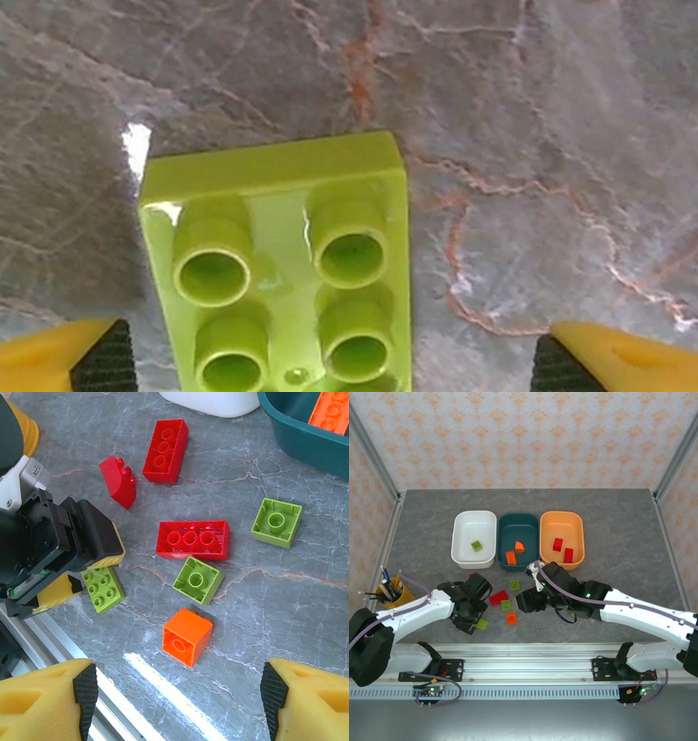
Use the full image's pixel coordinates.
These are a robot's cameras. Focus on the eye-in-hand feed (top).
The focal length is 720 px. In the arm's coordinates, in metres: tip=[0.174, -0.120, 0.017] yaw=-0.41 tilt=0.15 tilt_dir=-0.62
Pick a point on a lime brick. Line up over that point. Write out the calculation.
Lime brick: at (287, 325)
Going straight down, the gripper lands at: (332, 354)
Offset right in the picture ≈ -0.006 m
Offset up in the picture ≈ 0.006 m
Picture right, in the arm's axes = (cos(yaw), sin(yaw)) = (cos(-0.41), sin(-0.41)) = (0.917, -0.399)
Picture up, in the arm's axes = (-sin(yaw), cos(yaw)) = (0.399, 0.917)
Move = offset right · picture right + offset up · picture up = -0.006 · (0.917, -0.399) + 0.006 · (0.399, 0.917) = (-0.003, 0.008) m
New position = tip + move = (0.174, -0.120) + (-0.003, 0.008) = (0.171, -0.112) m
Length of the move = √((-0.003)² + 0.008²) = 0.009 m
Already lined up (within 0.02 m)? 0.009 < 0.02, so yes
